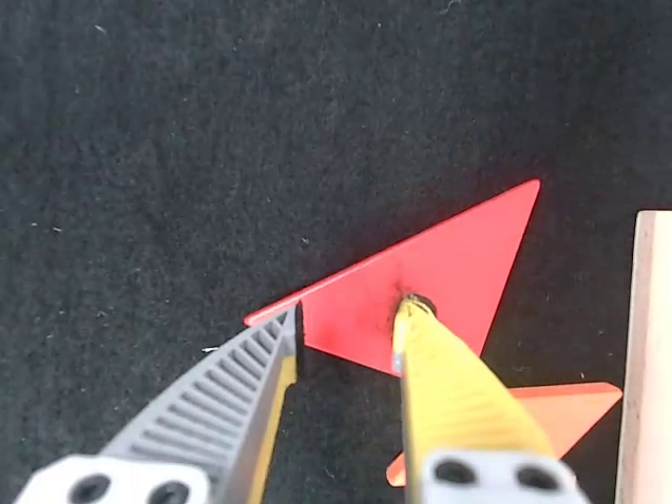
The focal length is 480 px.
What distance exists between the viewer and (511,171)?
14.8 centimetres

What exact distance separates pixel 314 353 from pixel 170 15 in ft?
0.362

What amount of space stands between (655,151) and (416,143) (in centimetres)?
7.5

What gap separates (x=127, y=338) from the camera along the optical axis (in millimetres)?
146

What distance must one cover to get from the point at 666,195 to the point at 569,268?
3.8 centimetres

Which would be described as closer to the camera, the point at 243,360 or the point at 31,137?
the point at 243,360

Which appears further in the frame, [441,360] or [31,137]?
[31,137]

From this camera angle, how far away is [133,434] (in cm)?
8.6

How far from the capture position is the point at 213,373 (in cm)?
10.2

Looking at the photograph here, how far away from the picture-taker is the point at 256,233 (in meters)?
0.145

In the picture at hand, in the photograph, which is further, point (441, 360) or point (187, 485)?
point (441, 360)

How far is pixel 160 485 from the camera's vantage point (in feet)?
0.234

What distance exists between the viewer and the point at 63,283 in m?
0.144

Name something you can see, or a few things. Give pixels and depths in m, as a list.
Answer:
- red triangle (454, 252): 0.147 m

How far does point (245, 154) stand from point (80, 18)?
2.45 inches

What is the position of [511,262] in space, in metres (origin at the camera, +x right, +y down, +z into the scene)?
(0.054, 0.003, 0.149)

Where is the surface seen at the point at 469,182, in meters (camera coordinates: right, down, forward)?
(0.041, -0.021, 0.147)

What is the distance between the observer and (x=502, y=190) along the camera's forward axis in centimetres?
14.8
